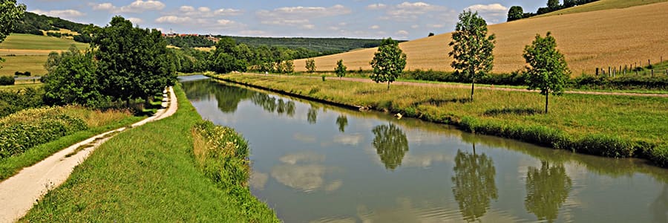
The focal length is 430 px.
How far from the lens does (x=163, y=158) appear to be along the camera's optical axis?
42.0ft

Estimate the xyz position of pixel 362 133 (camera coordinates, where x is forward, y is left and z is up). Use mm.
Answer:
(26484, -1766, -1353)

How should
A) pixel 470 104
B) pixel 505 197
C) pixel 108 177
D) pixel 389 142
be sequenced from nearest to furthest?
1. pixel 108 177
2. pixel 505 197
3. pixel 389 142
4. pixel 470 104

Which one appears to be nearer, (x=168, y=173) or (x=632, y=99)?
(x=168, y=173)

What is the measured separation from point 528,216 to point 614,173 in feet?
20.6

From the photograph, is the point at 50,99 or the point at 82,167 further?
the point at 50,99

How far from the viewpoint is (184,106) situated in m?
34.0

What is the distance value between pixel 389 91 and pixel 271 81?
3488cm

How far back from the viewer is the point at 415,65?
67.3 m

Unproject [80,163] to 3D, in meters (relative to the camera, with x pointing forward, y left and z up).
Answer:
(12.67, 7.50, -1.55)

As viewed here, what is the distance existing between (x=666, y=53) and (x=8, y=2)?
48.4 m

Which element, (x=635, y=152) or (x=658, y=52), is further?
(x=658, y=52)

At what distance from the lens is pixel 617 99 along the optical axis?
24281 millimetres

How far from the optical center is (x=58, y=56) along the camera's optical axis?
44406 mm

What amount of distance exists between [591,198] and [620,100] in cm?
1362

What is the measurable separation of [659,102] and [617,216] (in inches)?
561

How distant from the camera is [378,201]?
44.9ft

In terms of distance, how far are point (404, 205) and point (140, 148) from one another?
8487mm

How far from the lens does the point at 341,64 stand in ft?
192

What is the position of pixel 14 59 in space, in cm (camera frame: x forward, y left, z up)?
(7262, 5415, 874)

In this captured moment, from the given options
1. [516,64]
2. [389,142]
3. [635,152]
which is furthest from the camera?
[516,64]

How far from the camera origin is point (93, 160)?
12.1 meters

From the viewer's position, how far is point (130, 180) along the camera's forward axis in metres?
10.2
